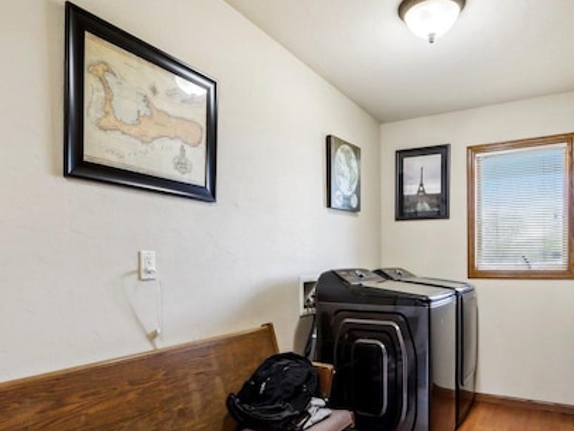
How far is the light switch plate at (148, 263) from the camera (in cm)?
167.6
